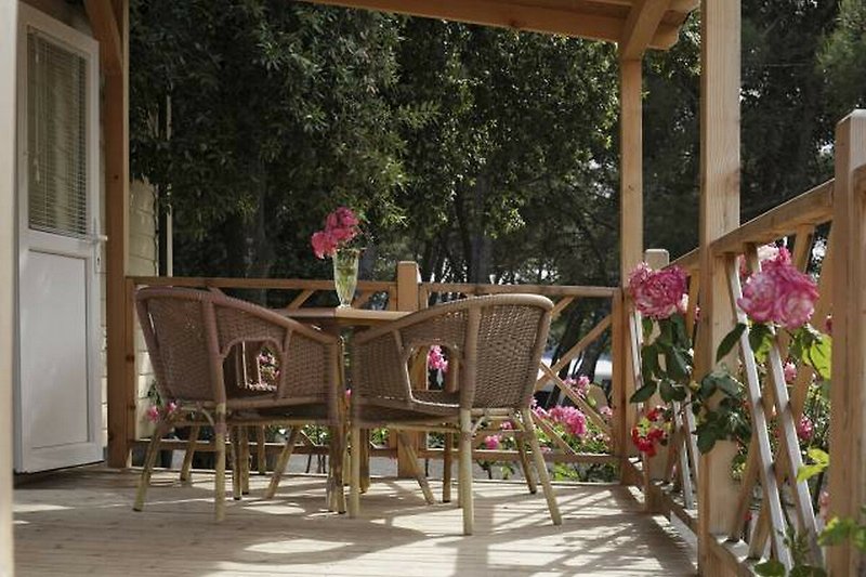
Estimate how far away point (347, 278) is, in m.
4.547
